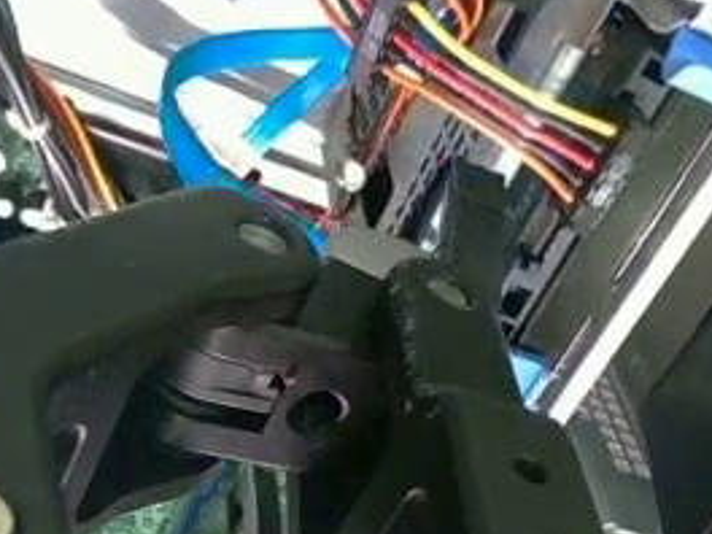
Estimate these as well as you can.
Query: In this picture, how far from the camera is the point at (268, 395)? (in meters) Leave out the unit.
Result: 0.12
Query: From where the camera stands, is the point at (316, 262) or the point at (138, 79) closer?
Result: point at (316, 262)
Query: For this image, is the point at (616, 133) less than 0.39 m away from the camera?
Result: yes
